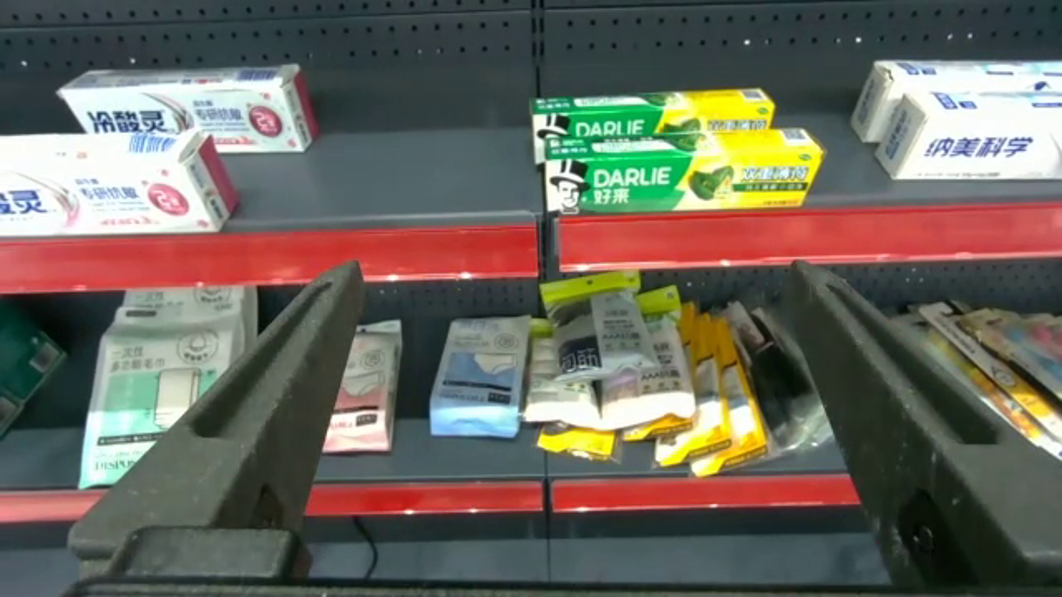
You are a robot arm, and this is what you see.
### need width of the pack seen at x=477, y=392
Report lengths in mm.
Best guess: 119 mm.

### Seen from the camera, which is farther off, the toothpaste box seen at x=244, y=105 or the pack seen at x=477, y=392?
It's the pack.

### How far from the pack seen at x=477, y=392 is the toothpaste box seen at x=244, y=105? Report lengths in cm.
My estimate is 44.1 cm.

